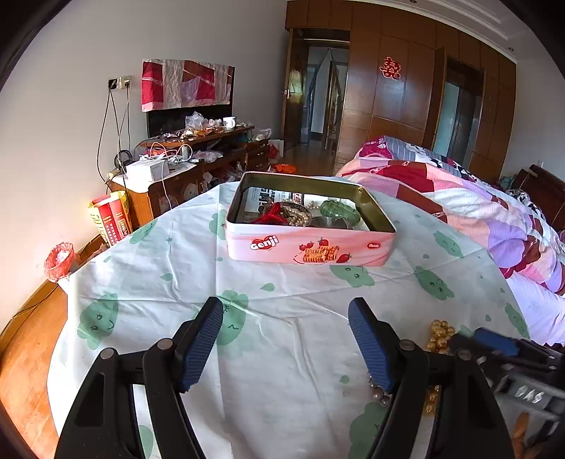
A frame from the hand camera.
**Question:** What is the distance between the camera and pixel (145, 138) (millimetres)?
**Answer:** Approximately 1123 millimetres.

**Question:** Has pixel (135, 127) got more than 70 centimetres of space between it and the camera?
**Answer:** yes

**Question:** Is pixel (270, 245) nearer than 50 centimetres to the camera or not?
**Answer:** yes

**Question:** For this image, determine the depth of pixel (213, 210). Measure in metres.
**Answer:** Around 0.307 metres.

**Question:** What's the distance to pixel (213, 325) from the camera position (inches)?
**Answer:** 3.7 inches or so.

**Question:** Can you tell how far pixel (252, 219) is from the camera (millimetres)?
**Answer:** Close to 302 millimetres.

